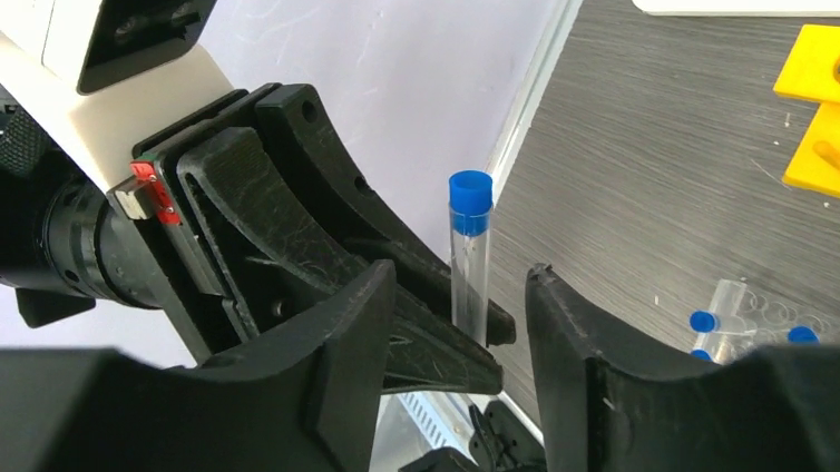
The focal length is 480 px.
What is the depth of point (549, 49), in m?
0.549
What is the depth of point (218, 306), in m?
0.159
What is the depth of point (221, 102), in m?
0.158
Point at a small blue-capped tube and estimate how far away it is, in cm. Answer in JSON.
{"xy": [470, 183], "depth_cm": 13.8}
